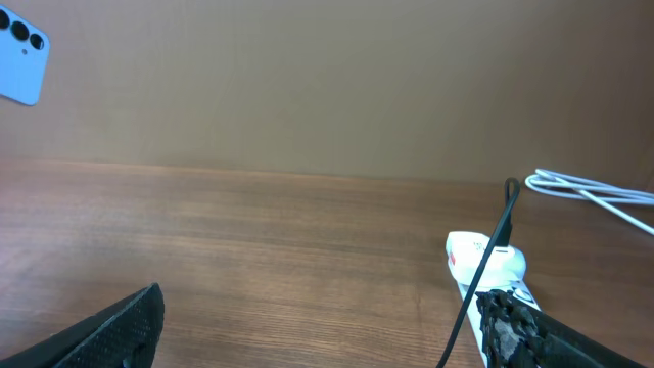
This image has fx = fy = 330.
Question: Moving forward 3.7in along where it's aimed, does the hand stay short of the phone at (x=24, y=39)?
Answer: yep

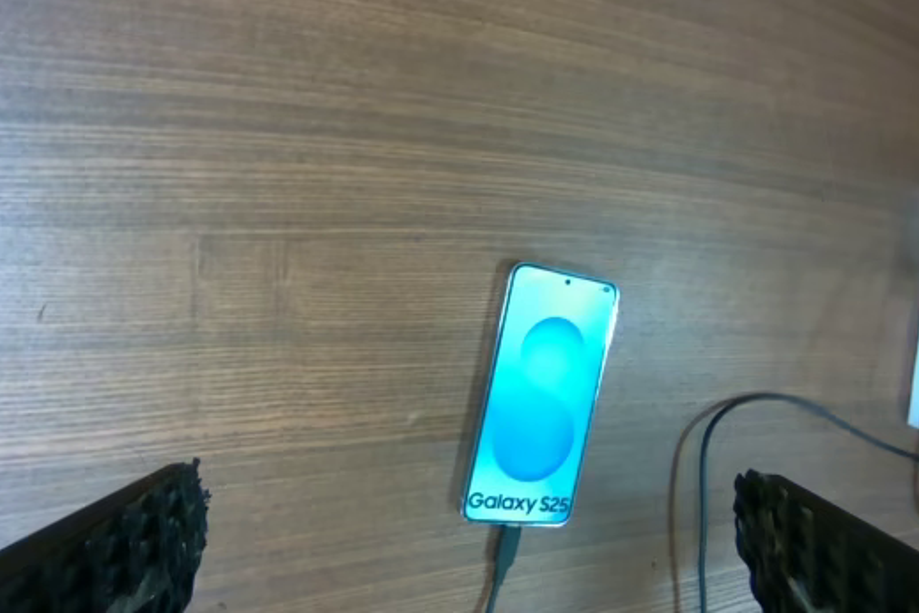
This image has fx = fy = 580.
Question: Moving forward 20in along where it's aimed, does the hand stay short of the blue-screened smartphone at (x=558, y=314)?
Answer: nope

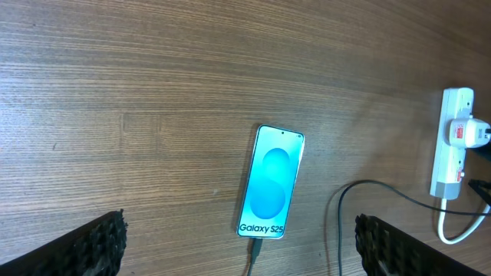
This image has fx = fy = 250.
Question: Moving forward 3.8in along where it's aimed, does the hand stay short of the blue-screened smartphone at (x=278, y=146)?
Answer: yep

